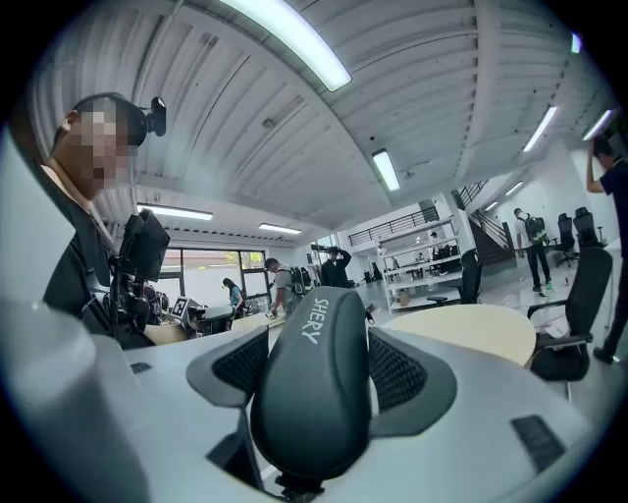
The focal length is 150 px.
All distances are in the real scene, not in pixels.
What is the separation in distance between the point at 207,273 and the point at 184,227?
1361mm

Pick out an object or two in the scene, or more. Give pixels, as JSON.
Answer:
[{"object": "tabletop", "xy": [472, 328]}, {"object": "case", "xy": [311, 393]}]

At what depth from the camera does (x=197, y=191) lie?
5.906ft

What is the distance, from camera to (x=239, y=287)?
4174 mm

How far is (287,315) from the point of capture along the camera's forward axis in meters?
2.135

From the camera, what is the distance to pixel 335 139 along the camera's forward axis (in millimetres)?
1642

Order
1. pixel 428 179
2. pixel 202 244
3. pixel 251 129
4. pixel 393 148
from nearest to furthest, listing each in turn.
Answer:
pixel 251 129
pixel 393 148
pixel 428 179
pixel 202 244

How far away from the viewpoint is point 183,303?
33.4 cm

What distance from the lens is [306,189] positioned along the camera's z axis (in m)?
2.653

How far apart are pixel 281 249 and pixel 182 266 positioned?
324.9 cm

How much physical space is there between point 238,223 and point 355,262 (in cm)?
644.5

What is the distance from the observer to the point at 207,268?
11.614 feet

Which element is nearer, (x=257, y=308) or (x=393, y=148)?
(x=393, y=148)

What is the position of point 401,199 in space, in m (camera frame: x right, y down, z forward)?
(2.330, -1.482, 3.562)

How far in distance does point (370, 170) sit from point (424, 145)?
1067 mm

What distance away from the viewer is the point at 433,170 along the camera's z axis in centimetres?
245.1

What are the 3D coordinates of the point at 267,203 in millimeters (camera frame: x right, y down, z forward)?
(-971, -1025, 2832)
